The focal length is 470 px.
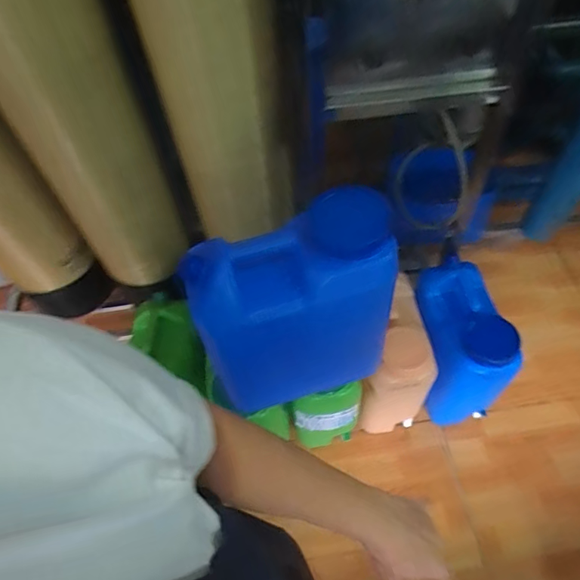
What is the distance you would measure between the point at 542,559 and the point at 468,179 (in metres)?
0.96

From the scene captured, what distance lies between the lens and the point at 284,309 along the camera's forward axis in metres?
0.69

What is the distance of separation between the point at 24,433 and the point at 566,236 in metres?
1.82

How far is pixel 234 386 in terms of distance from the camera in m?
0.85

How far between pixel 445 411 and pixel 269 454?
1009mm

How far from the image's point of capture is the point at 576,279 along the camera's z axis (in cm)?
156.0

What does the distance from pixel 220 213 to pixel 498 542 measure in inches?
43.37

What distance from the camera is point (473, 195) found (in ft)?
3.57

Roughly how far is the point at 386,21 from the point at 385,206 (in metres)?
0.28

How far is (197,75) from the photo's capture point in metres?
0.89

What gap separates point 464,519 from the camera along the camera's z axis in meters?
1.22

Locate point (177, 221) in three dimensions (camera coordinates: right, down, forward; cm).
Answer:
(-28.2, -17.1, 117.2)

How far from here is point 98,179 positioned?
3.411 feet

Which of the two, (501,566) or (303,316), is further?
(501,566)

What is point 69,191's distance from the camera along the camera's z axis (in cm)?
106.1

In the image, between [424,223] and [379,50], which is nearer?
[379,50]

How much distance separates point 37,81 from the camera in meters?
0.83

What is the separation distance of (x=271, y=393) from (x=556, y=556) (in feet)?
2.90

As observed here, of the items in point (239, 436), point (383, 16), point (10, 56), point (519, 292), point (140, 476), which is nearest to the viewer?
point (140, 476)

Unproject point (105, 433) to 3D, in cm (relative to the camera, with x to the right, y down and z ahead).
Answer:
(-7.9, 6.2, 20.1)

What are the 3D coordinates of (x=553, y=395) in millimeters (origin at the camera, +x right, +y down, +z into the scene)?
(777, 311, 1355)

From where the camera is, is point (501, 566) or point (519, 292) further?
point (519, 292)

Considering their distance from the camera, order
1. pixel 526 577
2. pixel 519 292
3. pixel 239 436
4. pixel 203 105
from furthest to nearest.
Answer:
pixel 519 292, pixel 526 577, pixel 203 105, pixel 239 436
